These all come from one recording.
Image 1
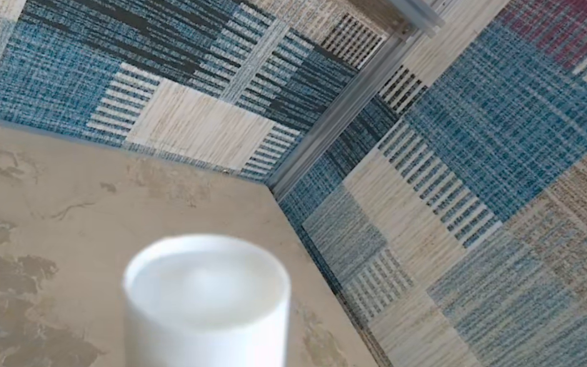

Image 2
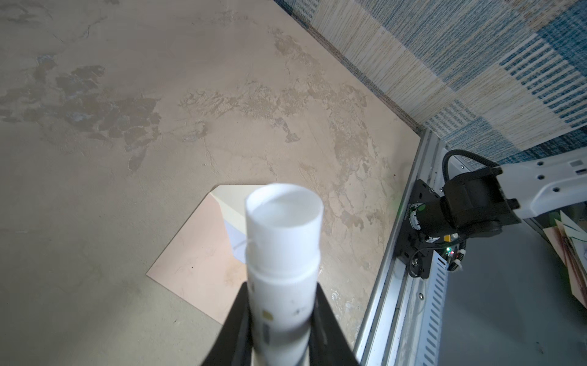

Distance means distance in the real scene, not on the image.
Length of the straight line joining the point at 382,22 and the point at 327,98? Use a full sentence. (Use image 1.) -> As the crow flies, the point at 382,22 to the point at 327,98 is 5.9 inches.
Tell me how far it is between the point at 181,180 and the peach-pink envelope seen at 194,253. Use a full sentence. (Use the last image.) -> The distance of the point at 181,180 from the peach-pink envelope seen at 194,253 is about 3.7 inches.
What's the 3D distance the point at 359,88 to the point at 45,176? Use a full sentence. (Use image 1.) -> The real-world distance between the point at 359,88 and the point at 45,176 is approximately 22.2 inches.
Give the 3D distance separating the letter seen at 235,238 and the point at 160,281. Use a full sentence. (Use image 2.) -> The distance from the letter seen at 235,238 to the point at 160,281 is 3.6 inches.
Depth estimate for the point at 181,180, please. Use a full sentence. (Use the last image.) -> The depth of the point at 181,180 is 11.2 inches.
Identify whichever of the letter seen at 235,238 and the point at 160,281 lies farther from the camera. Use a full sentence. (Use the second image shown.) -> Comparing the letter seen at 235,238 with the point at 160,281, the object at greater depth is the letter seen at 235,238.
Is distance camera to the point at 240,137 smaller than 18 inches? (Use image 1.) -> No
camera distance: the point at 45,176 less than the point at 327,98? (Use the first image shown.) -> Yes
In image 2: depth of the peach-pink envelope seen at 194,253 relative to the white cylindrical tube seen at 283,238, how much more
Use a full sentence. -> The camera's distance to the peach-pink envelope seen at 194,253 is greater than its distance to the white cylindrical tube seen at 283,238 by 7.8 inches.
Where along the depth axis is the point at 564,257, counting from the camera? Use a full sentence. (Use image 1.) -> The distance from the camera to the point at 564,257 is 27.1 inches.
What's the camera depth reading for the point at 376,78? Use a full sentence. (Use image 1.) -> The camera depth at the point at 376,78 is 34.1 inches.
